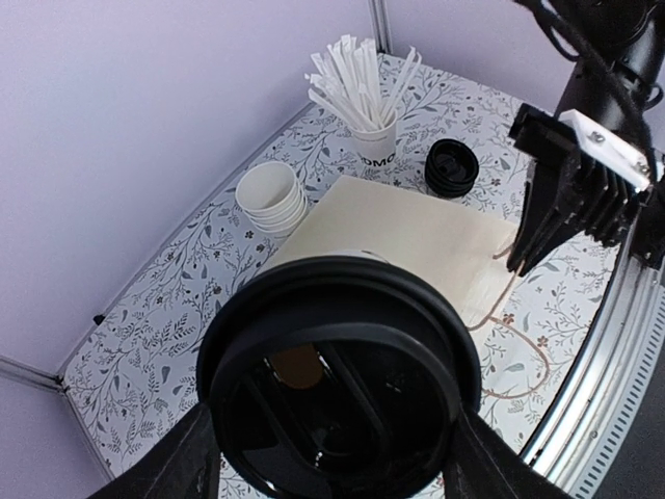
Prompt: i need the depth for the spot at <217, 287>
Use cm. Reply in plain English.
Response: The camera is 59.5cm from the spot at <217, 287>.

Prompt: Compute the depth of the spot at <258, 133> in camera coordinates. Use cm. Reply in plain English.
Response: Close to 74.7cm.

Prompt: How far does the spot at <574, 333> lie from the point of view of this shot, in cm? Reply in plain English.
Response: Depth: 42.5cm.

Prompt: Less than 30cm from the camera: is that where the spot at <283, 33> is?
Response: no

